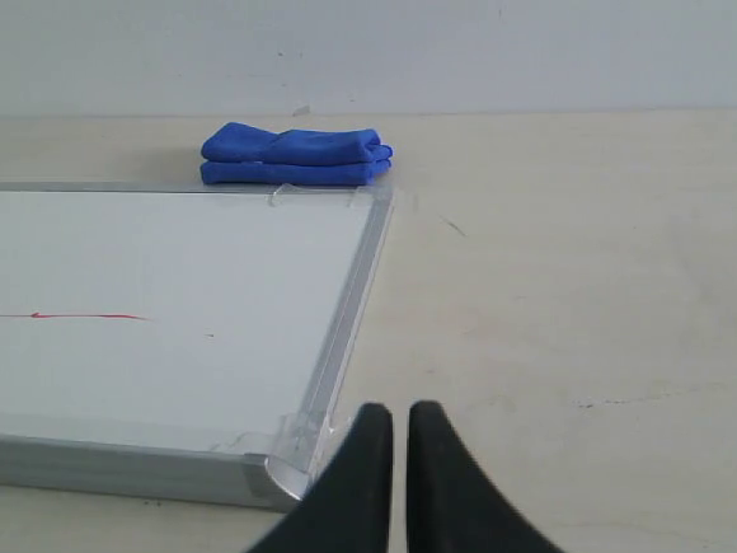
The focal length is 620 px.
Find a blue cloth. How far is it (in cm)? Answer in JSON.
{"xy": [238, 143], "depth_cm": 55.9}
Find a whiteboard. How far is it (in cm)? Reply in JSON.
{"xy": [170, 318], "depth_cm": 42.1}
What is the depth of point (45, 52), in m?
0.692
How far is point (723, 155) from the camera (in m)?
0.548
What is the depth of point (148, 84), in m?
0.698
